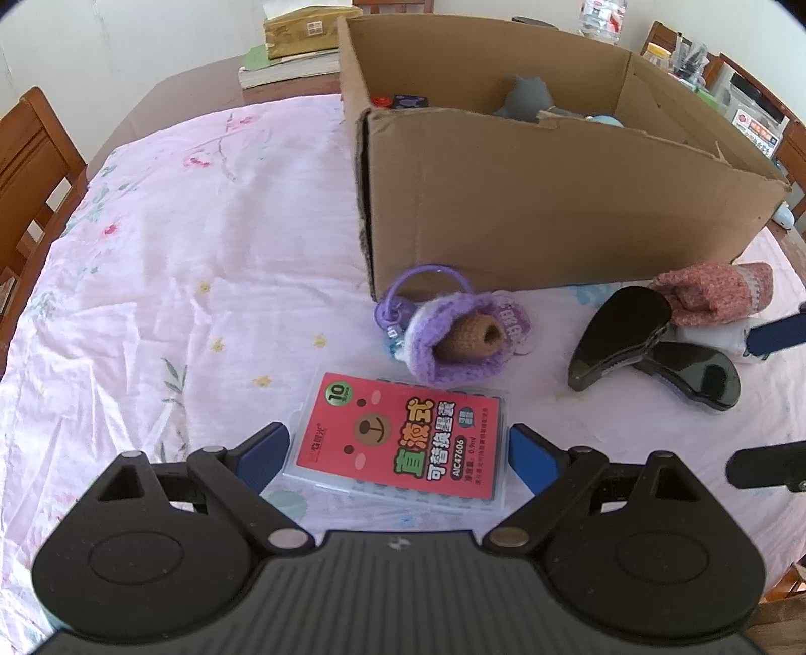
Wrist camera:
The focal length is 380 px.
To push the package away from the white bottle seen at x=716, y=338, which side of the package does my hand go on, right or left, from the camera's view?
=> right
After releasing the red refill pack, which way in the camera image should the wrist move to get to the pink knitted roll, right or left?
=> right
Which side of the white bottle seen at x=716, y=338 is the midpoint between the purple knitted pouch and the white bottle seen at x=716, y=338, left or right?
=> left
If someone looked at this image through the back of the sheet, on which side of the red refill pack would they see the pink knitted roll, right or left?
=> left
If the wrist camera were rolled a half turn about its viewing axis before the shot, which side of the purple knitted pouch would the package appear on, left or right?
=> right
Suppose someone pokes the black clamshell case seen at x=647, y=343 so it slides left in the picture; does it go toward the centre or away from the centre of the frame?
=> toward the centre
